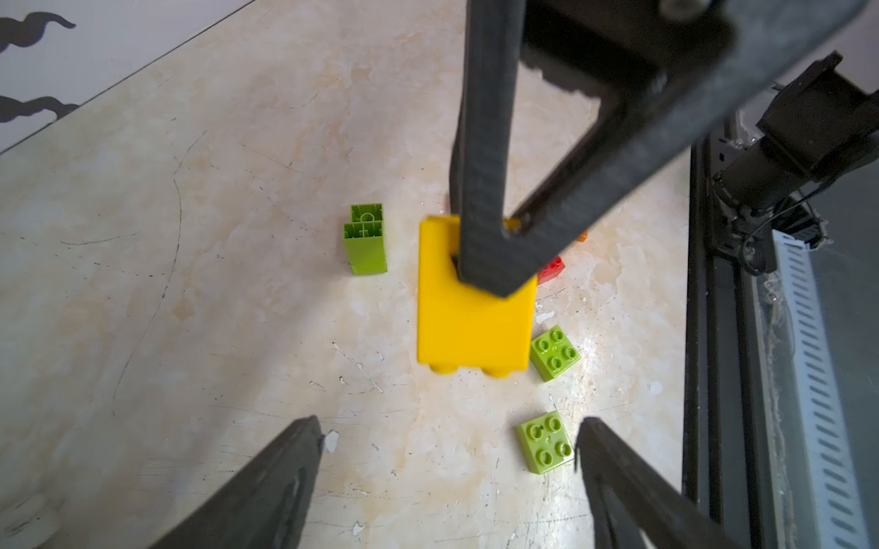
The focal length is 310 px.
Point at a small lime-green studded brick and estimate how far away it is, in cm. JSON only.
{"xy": [545, 441], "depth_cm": 22.6}
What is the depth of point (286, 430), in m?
0.088
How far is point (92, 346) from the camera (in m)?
0.243
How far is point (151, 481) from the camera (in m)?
0.208
